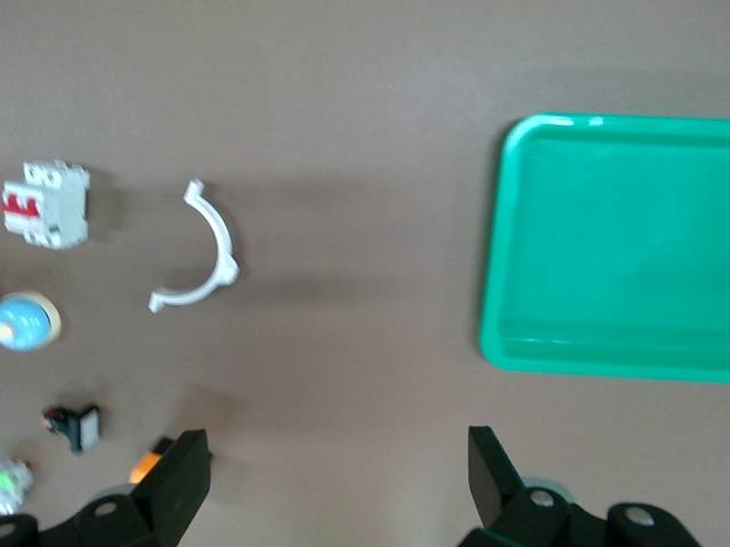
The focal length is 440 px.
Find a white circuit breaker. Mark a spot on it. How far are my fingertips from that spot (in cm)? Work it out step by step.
Where the fingertips would meet: pixel (338, 435), depth ≈ 16.4 cm
White circuit breaker: pixel (43, 207), depth ≈ 41.1 cm
Ahead = object depth - fingertip depth = 41.1 - 16.4 = 24.7 cm
Right of the fingertips ≈ -29.4 cm
Down from the fingertips ≈ -12.3 cm
Total distance = sqrt(ahead^2 + right^2 + down^2) = sqrt(24.7^2 + (-29.4)^2 + (-12.3)^2) = 40.3 cm
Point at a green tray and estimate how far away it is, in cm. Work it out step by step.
Location: (609, 274)
Edge pixels: (604, 375), (615, 115)
Apparent span = sqrt((615 - 604)^2 + (375 - 115)^2) = 260 px
True span ≈ 26.3 cm
Depth = focal length * true span / apparent span = 440 * 26.3 / 260 = 44.5 cm
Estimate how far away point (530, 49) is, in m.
0.41
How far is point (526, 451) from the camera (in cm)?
53.4
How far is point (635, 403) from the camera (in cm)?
50.8
